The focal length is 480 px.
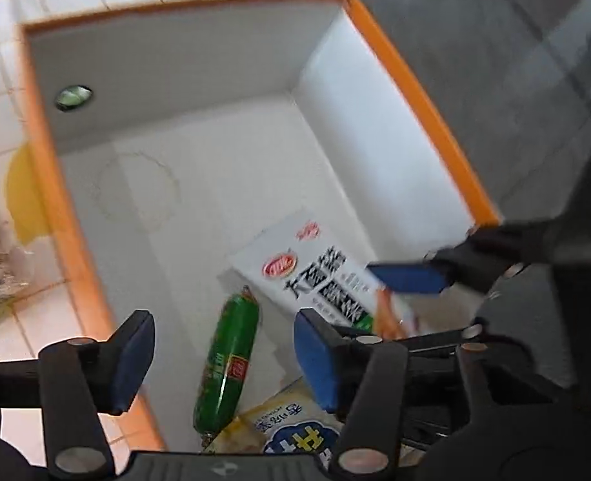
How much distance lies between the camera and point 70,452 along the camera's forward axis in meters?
0.06

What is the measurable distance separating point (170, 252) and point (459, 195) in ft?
0.60

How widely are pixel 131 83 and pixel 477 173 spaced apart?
1.01 meters

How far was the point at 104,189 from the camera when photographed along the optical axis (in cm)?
29.0

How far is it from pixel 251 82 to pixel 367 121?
0.292ft

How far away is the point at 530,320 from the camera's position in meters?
0.17

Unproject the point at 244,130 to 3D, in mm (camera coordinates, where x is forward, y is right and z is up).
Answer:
(349, -37, 82)

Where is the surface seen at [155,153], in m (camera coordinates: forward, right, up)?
(0.312, -0.094, 0.058)

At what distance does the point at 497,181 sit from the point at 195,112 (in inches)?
39.25

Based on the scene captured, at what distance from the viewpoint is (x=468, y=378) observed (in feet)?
0.29

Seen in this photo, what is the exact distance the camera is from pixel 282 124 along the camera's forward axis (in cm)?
36.7

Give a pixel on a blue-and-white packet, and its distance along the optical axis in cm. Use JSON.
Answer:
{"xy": [293, 427], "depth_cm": 21.6}

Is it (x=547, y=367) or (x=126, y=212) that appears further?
(x=126, y=212)

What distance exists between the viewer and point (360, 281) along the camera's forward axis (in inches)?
11.08

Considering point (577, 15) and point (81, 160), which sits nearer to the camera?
point (81, 160)

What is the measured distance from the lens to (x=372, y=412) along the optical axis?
77mm

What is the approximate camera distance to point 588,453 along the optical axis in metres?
0.06

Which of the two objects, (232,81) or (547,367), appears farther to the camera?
(232,81)
